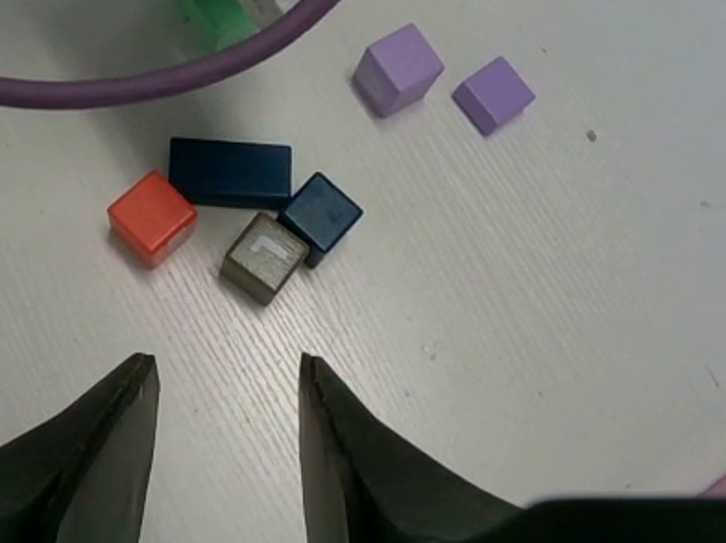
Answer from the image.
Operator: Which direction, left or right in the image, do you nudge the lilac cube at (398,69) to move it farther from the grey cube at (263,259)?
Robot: right
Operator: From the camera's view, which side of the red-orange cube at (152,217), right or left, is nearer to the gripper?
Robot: right
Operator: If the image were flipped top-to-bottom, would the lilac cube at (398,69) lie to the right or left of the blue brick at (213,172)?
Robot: right
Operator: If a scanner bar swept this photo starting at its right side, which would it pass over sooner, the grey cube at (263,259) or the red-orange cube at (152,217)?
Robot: the grey cube
